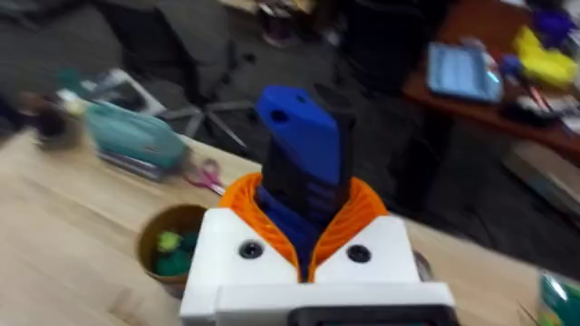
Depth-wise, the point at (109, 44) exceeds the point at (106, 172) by 7.2 feet.
